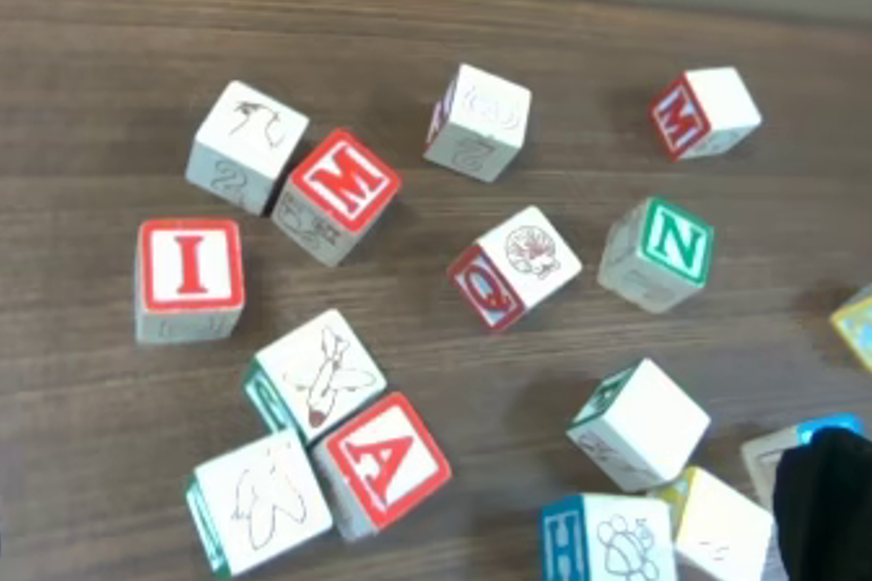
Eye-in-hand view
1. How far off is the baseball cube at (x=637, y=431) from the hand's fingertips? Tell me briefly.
Roughly 20.8 centimetres.
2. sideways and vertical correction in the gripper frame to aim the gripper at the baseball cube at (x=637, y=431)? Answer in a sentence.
Move 8.0 centimetres right and 12.8 centimetres down.
